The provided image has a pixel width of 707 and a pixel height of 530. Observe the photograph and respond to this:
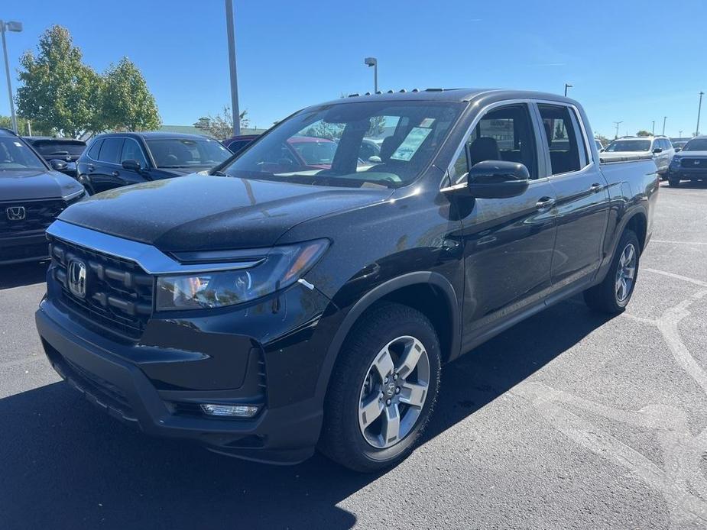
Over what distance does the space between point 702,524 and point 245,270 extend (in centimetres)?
229

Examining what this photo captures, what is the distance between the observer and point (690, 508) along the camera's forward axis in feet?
8.56

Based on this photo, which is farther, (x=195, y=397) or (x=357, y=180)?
(x=357, y=180)

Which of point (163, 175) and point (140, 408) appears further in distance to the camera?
point (163, 175)

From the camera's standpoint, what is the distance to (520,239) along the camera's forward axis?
3535 millimetres

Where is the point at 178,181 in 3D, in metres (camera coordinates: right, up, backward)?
(-1.07, 0.51, -3.45)

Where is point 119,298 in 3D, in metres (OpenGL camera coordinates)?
(-1.02, -0.15, -2.47)

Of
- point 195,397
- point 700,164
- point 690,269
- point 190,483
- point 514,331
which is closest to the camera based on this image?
point 195,397

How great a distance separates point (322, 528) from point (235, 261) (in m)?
1.24

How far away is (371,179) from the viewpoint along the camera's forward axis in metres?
3.16

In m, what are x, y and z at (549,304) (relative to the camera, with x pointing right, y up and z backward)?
(1.43, -0.29, -4.12)

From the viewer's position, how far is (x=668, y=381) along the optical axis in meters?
3.94

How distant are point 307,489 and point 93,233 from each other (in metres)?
1.60

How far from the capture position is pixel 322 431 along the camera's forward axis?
2.58 metres

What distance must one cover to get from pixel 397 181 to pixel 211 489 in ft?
5.98

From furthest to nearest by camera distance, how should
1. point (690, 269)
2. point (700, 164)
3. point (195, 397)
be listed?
point (700, 164) > point (690, 269) > point (195, 397)

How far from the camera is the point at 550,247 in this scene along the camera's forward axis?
12.8 ft

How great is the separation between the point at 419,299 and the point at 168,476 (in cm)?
157

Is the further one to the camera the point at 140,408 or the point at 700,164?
the point at 700,164

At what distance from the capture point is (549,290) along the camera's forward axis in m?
4.07

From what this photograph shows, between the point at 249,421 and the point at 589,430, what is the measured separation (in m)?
2.10

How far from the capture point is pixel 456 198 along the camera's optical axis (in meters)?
3.07

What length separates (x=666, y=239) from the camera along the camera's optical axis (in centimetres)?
928
